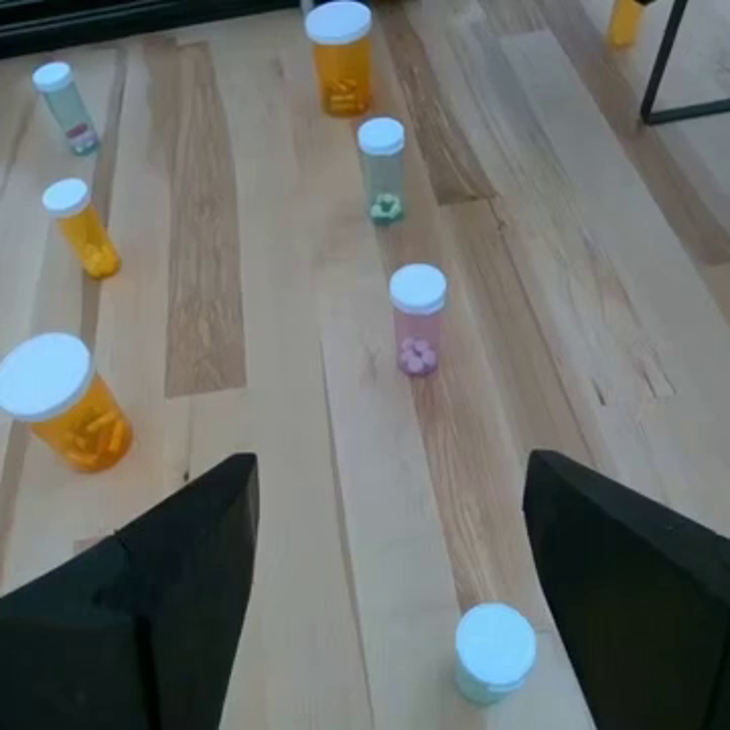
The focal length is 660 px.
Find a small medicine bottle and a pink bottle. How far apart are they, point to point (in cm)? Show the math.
Small medicine bottle: at (51, 392), depth: about 29.3 cm
Pink bottle: at (416, 286), depth: about 31.0 cm
Gap in the image plane: about 17.2 cm
Depth gap = 31.0 - 29.3 = 1.7 cm
Distance = sqrt(gap in the image plane^2 + depth gap^2) = sqrt(17.2^2 + 1.7^2) = 17.3 cm
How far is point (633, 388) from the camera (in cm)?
33.7
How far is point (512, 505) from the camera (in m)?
0.31
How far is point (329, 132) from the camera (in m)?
0.48
